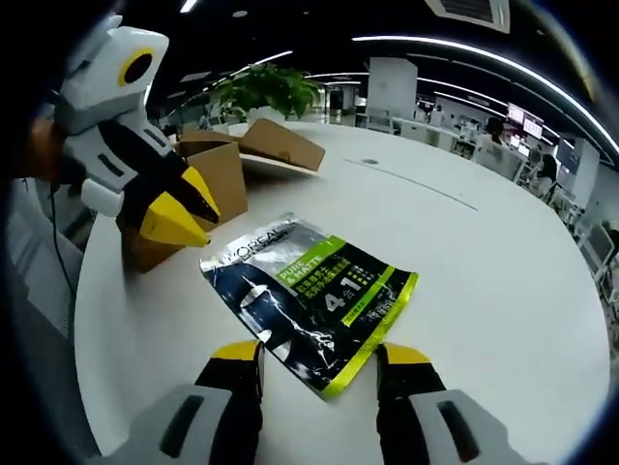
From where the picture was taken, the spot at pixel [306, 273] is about 16.6 centimeters away.
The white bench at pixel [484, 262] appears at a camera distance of 17.9 centimeters.
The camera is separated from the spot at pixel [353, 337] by 12.3 centimeters.
